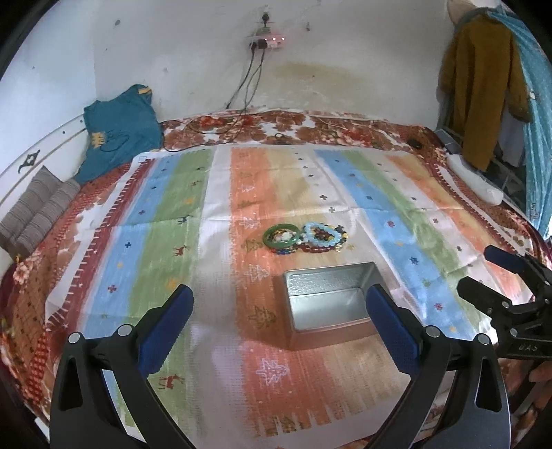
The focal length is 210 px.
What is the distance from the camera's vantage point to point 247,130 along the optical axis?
2.819 feet

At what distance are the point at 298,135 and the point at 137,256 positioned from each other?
77.9cm

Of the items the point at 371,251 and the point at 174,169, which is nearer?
the point at 371,251

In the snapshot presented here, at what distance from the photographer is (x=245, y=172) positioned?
59.7 cm

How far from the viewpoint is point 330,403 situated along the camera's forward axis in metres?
0.188

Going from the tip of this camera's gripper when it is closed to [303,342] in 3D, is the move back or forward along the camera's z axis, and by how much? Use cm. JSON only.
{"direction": "forward", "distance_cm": 10.4}

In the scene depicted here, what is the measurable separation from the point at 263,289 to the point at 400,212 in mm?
422

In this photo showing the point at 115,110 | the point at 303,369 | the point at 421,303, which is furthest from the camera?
the point at 115,110

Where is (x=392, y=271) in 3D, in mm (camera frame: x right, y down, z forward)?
(209, 81, 349)

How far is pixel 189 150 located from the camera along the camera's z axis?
715 mm

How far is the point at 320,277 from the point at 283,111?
3.054 ft

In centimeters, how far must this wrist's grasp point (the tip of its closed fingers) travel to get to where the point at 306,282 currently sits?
17.9

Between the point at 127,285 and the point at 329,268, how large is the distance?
1.124 ft

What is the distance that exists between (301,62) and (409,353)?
44.97 inches

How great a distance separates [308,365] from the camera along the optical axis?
0.771ft

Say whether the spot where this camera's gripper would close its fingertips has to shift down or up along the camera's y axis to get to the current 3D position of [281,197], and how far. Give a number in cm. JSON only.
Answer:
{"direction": "up", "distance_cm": 11.1}

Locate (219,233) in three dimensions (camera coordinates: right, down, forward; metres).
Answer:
(-0.121, 0.011, 0.414)

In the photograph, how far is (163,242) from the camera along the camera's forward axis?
1.252 feet

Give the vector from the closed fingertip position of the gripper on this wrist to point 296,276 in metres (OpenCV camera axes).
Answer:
(0.023, 0.032, 0.156)

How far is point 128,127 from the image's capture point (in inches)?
27.04

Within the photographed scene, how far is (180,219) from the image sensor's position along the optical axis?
1.418ft

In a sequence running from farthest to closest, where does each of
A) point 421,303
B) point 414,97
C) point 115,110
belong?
point 414,97 > point 115,110 > point 421,303

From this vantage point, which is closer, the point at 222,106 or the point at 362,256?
the point at 362,256

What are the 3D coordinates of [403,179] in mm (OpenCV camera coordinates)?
(459, -181, 677)

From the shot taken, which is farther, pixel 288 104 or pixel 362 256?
pixel 288 104

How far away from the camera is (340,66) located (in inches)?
32.53

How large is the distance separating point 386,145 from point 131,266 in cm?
109.8
